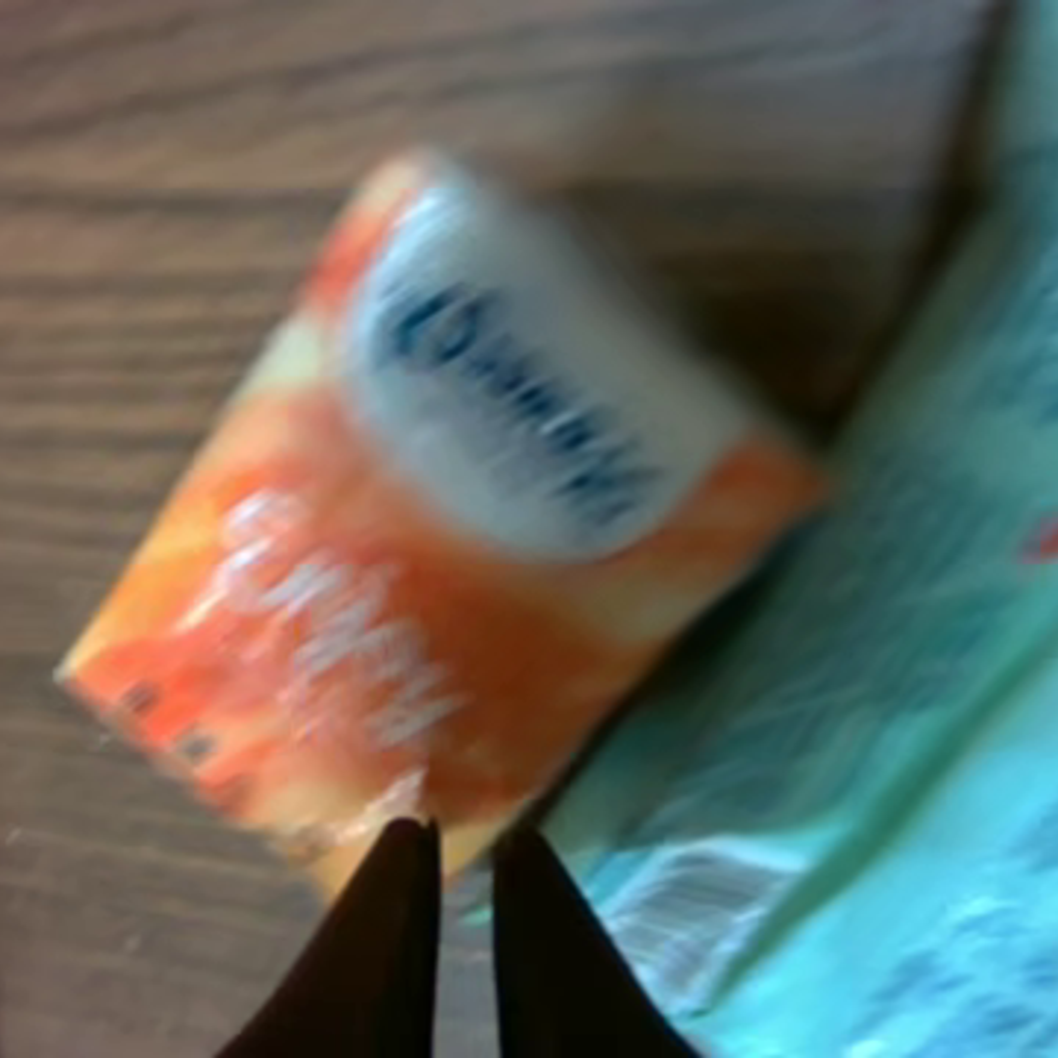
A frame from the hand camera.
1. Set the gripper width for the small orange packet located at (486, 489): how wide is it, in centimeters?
4.9 centimeters.
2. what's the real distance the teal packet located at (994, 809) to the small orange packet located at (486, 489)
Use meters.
0.058 meters.
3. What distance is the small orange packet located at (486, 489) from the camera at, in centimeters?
9.1 centimeters.
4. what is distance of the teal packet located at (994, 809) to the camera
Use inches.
3.6 inches.
